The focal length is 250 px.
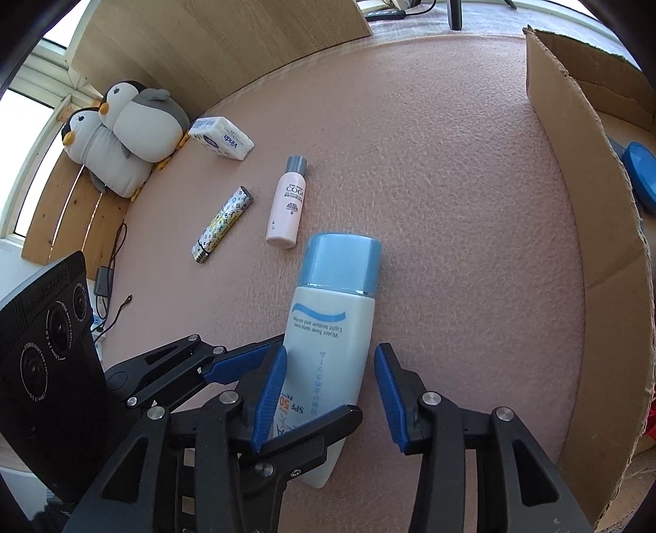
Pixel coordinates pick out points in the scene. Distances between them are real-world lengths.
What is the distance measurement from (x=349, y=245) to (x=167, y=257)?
0.261 meters

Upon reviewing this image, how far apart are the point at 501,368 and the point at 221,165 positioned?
1.039 feet

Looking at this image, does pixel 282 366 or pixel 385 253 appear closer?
pixel 282 366

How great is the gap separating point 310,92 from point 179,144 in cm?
29.9

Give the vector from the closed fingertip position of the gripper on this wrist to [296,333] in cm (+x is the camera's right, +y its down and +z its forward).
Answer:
(-1.6, -1.4, -1.4)

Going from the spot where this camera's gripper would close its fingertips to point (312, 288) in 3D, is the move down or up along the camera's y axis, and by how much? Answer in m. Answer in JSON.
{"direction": "up", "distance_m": 0.035}

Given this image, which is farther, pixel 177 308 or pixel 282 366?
pixel 177 308

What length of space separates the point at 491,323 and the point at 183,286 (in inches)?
10.44

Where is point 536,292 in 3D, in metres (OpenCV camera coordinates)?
(0.103, 0.004, 0.094)

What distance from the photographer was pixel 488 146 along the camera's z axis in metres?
0.118

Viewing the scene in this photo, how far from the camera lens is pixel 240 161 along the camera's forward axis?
0.234 metres

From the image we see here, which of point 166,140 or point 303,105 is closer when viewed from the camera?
point 303,105

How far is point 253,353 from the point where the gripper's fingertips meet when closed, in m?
0.044

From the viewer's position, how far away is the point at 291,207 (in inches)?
6.31

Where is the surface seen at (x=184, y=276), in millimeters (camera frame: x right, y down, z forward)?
(-152, -9, 235)

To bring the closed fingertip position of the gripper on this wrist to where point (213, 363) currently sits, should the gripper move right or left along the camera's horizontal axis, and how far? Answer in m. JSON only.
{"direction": "left", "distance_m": 0.065}

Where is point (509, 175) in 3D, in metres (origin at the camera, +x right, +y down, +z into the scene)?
(0.105, -0.063, 0.110)

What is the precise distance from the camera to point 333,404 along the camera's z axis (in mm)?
106

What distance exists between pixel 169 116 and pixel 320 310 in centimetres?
45.6

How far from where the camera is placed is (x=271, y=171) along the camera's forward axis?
0.203 metres

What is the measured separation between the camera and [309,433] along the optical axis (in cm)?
8.5

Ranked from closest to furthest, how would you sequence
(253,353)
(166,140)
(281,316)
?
(253,353) < (281,316) < (166,140)

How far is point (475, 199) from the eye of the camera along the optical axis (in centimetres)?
11.9

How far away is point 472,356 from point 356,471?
0.298ft

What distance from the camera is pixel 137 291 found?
1.010ft

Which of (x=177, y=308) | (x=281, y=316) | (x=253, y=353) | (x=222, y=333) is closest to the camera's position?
(x=253, y=353)

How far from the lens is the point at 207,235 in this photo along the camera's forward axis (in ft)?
0.691
